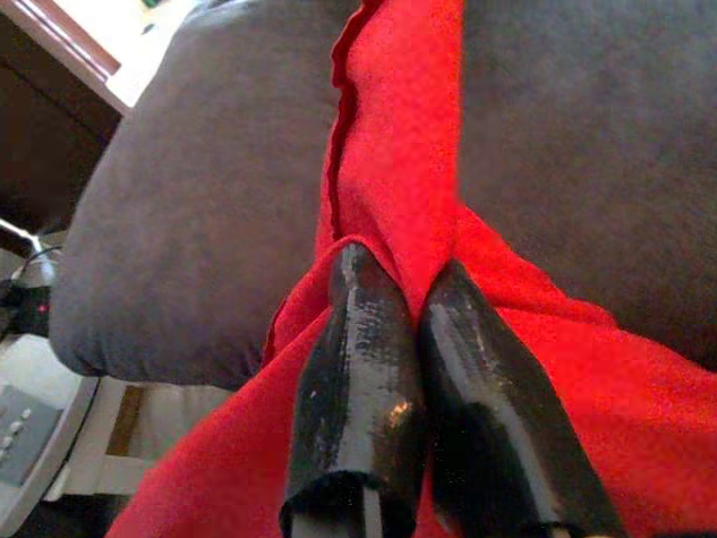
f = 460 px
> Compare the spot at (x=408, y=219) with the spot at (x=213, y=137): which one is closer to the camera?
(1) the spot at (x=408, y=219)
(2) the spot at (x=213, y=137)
(1)
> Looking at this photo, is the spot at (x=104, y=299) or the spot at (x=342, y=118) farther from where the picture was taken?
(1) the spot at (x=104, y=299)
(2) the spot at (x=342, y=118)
(1)
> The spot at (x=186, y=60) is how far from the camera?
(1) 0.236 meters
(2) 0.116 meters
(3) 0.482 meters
(3)
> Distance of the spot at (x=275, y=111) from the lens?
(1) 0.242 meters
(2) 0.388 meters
(2)
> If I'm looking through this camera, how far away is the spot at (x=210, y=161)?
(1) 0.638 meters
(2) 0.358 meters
(2)
